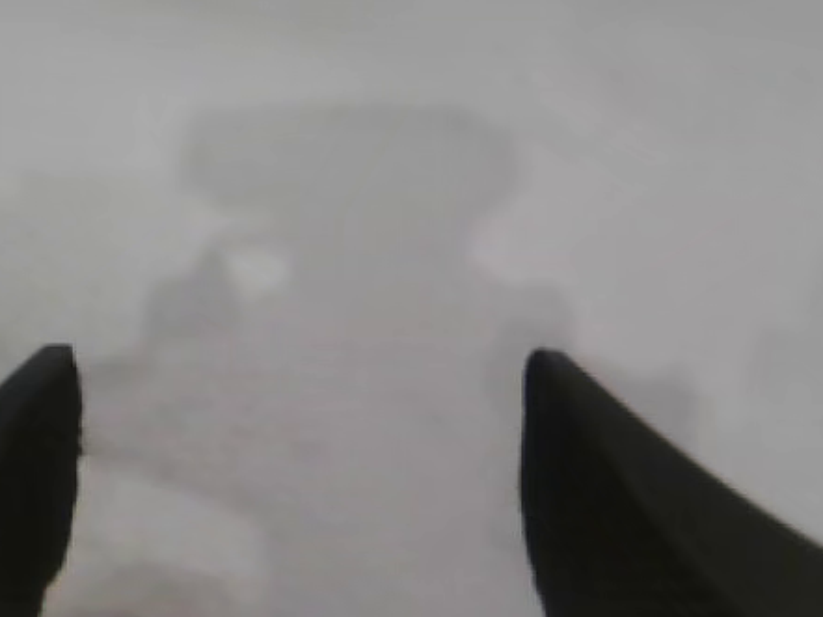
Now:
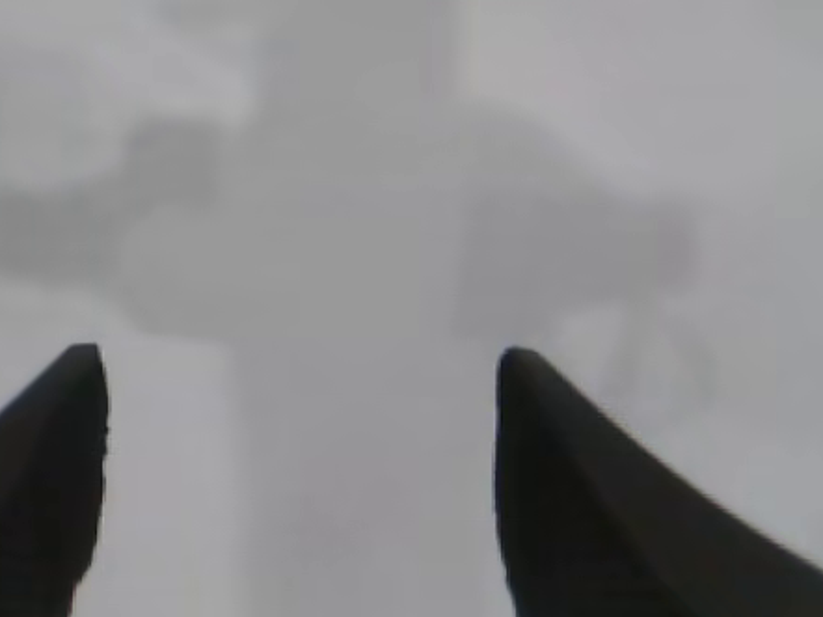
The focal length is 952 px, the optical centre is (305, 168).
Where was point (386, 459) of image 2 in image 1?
out of view
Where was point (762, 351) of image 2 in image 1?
out of view
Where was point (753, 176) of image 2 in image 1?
out of view
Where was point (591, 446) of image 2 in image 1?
on the gripper
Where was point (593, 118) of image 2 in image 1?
[771, 463]
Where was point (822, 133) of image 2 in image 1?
out of view
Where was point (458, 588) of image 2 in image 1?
out of view
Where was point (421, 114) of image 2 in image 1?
hidden
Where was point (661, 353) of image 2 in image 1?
out of view
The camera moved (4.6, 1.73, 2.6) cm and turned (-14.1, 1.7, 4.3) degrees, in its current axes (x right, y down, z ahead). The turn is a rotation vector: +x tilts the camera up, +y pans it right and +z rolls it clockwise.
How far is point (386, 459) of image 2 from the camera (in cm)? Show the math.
Same point in image 1: out of view, so can't triangulate
Depth by eye ~ 25.8 cm
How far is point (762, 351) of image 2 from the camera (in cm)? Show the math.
Same point in image 1: out of view, so can't triangulate
Depth by eye ~ 25.2 cm
